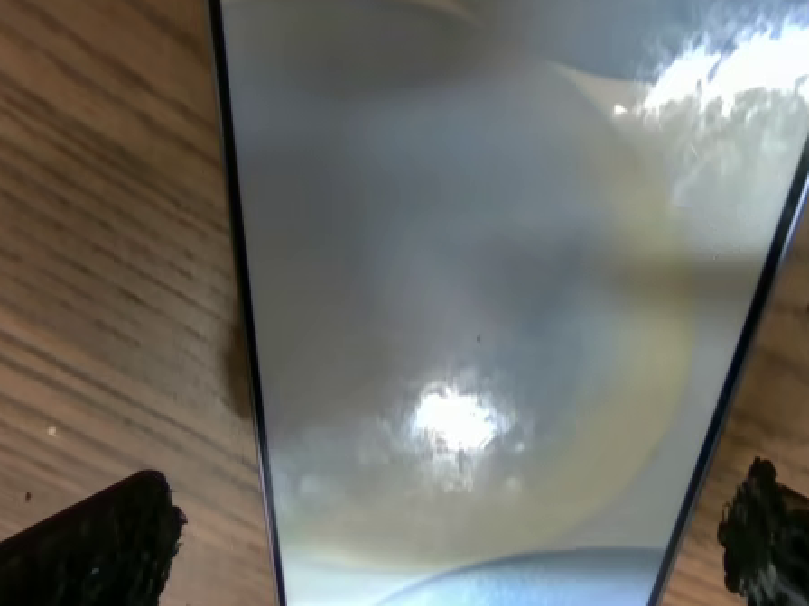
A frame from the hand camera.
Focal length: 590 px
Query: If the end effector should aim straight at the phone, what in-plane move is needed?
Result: Right: 9 millimetres, up: 57 millimetres.
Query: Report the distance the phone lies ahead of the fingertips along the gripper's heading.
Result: 8 millimetres.
